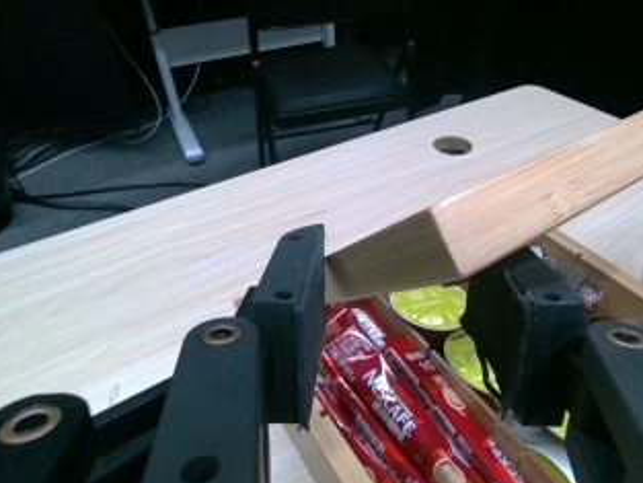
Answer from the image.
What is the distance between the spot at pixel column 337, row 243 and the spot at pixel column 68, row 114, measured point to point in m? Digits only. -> 1.754
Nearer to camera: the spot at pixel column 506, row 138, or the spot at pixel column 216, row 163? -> spot at pixel column 506, row 138
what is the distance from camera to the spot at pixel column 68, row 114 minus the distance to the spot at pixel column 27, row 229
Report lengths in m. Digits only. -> 0.265
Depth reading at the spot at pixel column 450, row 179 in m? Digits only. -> 0.507
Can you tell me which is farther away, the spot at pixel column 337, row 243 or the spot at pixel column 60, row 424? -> spot at pixel column 337, row 243
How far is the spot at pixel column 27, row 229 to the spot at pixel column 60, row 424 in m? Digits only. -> 1.744
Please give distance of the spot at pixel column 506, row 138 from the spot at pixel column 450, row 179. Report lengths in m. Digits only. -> 0.131
